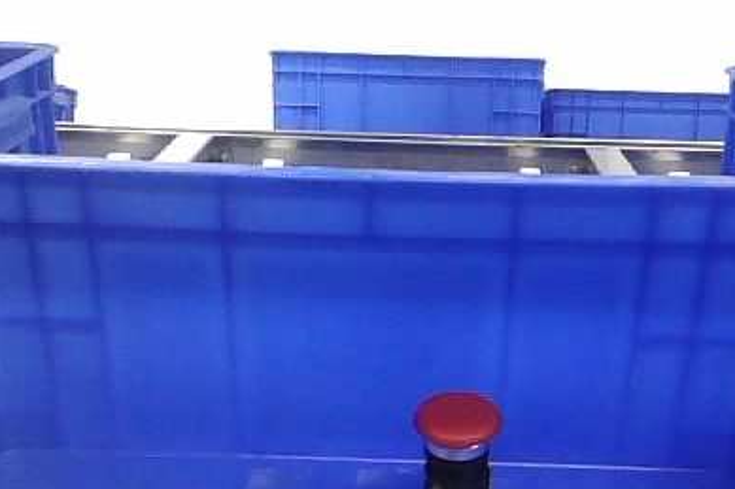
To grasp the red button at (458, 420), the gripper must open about 38 mm.
